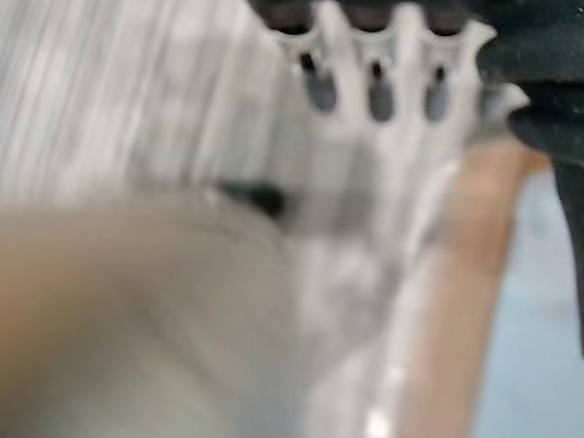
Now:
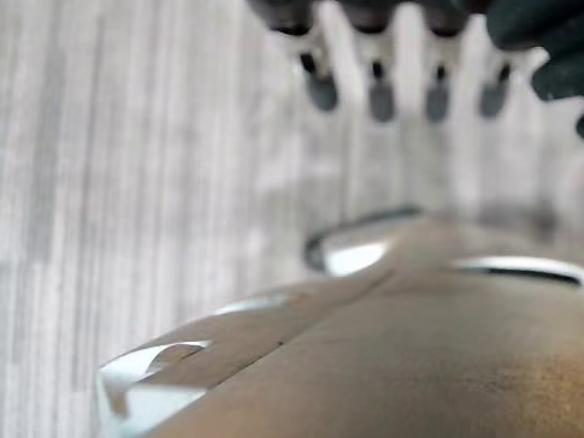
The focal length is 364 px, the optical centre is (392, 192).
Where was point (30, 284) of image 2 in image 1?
out of view
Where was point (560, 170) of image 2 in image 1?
[425, 177]
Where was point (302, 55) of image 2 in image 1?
on the gripper
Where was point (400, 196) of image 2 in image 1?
[260, 169]
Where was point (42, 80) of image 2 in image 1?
out of view
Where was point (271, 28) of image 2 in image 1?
on the gripper
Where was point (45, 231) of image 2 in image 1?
out of view
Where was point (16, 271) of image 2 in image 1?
out of view
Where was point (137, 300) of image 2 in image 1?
out of view
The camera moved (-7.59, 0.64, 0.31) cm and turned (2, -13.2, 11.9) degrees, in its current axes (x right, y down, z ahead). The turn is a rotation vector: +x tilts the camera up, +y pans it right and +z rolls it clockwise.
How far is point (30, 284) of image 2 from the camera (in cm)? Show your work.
Same point in image 1: out of view, so can't triangulate
Estimated depth ~ 46.4 cm
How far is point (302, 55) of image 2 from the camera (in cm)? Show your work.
Same point in image 1: it moves with the camera, so can't triangulate
Estimated depth ~ 13.5 cm
